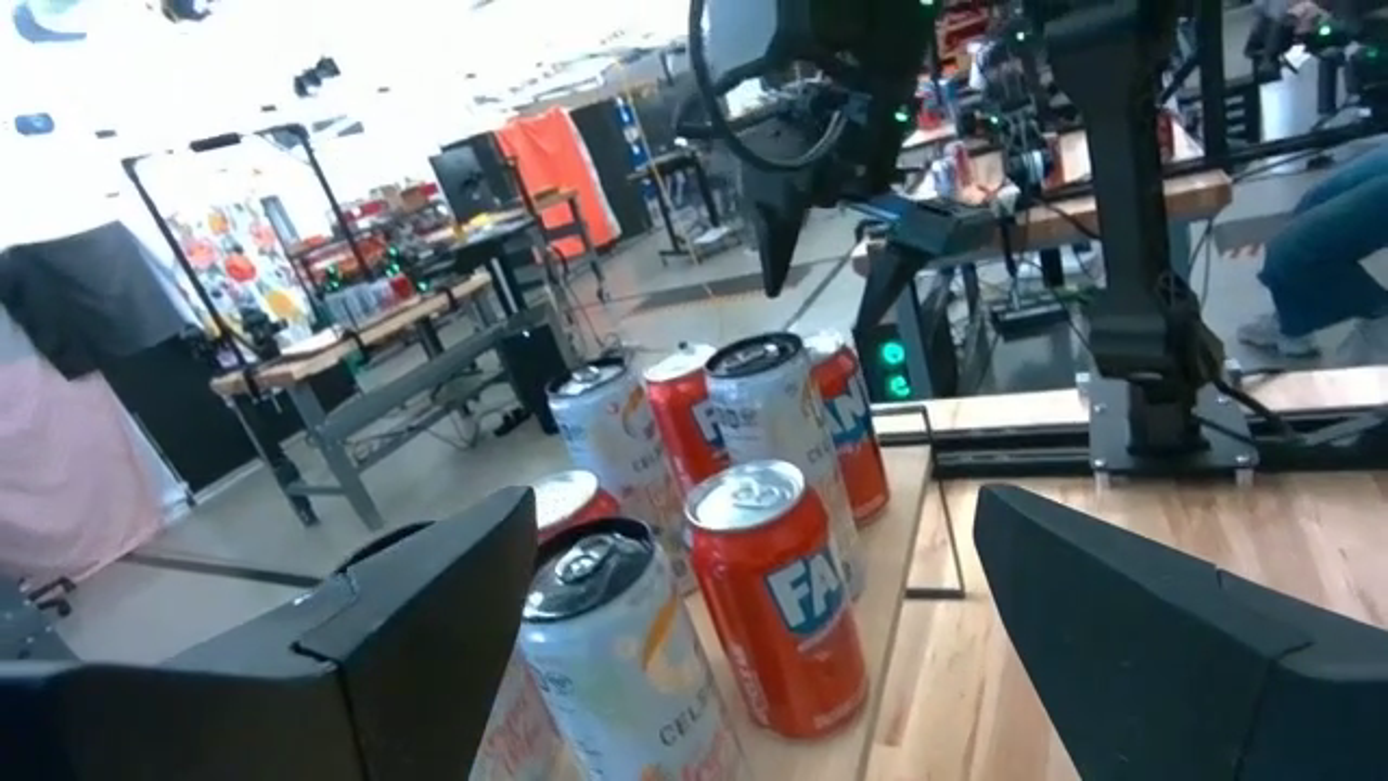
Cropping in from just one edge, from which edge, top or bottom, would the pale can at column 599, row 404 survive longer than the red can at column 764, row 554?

Bottom.

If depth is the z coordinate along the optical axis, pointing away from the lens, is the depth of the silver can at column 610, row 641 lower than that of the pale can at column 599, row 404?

Yes.

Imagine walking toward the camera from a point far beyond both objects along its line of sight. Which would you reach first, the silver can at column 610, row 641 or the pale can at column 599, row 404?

The pale can.

